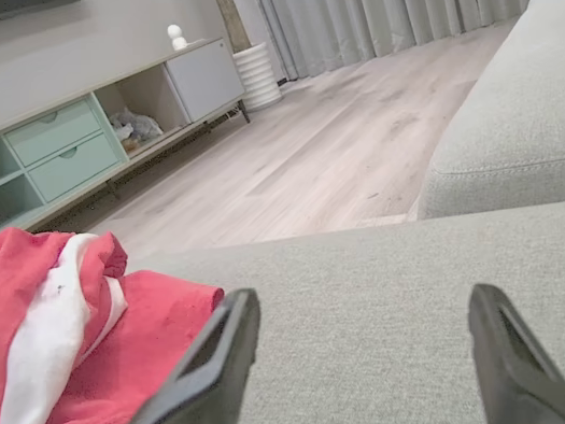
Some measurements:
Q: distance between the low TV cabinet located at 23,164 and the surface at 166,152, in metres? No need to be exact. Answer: 1.08
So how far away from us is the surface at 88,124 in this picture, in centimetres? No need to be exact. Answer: 232
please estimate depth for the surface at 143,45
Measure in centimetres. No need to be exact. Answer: 300
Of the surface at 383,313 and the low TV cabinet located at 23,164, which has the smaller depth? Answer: surface at 383,313
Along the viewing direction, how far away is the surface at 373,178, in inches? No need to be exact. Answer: 62
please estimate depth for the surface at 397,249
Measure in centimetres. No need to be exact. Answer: 36
